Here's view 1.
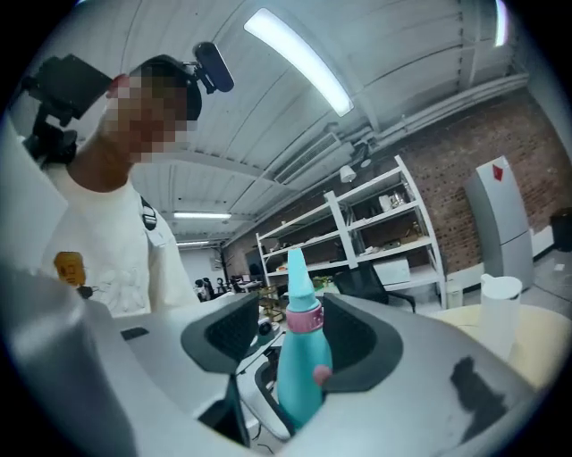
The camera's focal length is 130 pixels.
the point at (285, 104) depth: 128 cm
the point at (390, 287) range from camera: 134 cm
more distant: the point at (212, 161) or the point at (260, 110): the point at (212, 161)
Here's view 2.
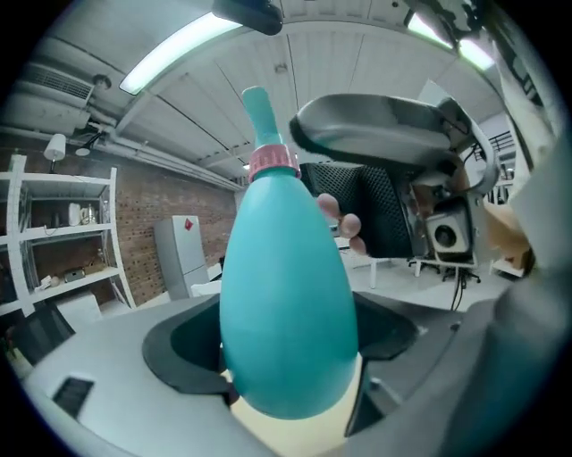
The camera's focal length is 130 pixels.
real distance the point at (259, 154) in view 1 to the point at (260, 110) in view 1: 77 cm
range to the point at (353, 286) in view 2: 213 cm
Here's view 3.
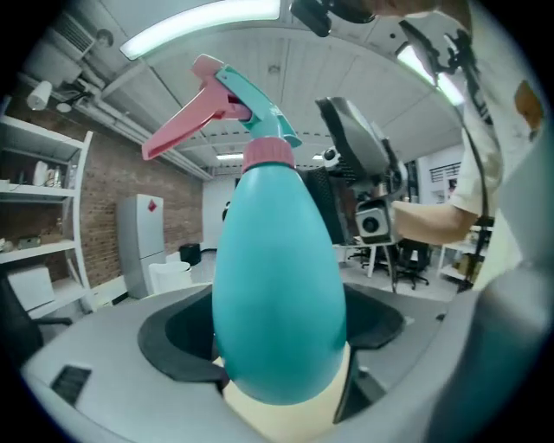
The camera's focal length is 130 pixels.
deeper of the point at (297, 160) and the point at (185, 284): the point at (297, 160)
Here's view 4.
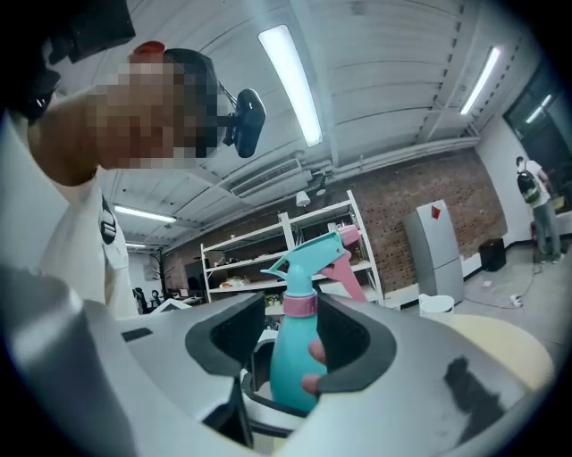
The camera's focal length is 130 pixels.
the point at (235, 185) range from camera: 241 cm
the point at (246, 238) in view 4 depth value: 237 cm
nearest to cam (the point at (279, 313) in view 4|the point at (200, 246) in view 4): the point at (279, 313) in view 4
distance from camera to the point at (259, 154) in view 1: 202 cm
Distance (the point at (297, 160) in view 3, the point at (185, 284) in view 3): 419 cm
